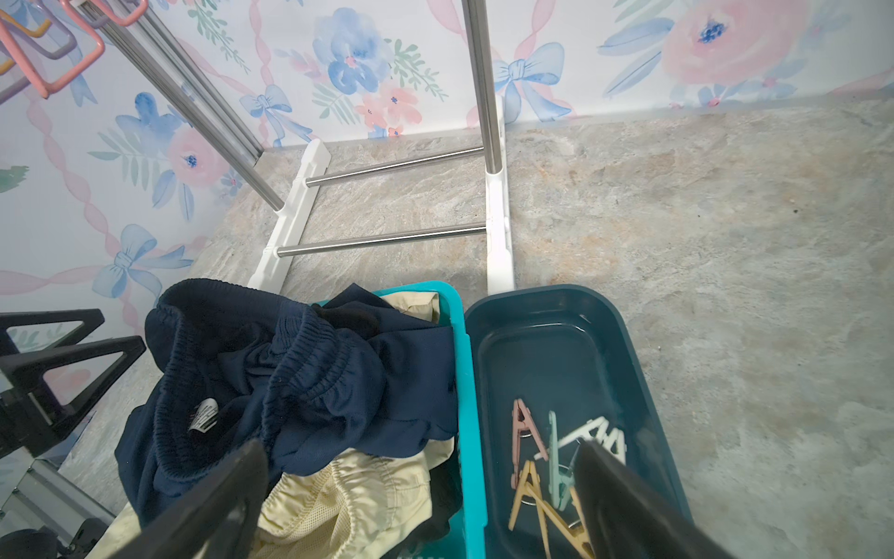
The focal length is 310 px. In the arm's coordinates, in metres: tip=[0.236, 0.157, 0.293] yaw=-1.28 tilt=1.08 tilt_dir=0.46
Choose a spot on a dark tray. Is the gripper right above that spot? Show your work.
Dark tray: at (554, 354)
Spot straight below the gripper: (510, 492)
Gap right in the picture ~ 0.067 m
Gap up in the picture ~ 0.127 m
Picture right, in the arm's axes = (cos(yaw), sin(yaw)) = (cos(-1.28), sin(-1.28)) = (0.287, -0.958)
Picture up, in the arm's axes = (-sin(yaw), cos(yaw)) = (0.958, 0.287)
Move = gap right * picture right + gap up * picture up = 0.067 * (0.287, -0.958) + 0.127 * (0.958, 0.287) = (0.141, -0.028) m
New position = tip + move = (0.236, 0.157) + (0.141, -0.028) = (0.377, 0.129) m
Distance to move = sqrt(0.141**2 + (-0.028)**2) = 0.144 m
Lined up (within 0.02 m)? 0.144 >= 0.02, so no
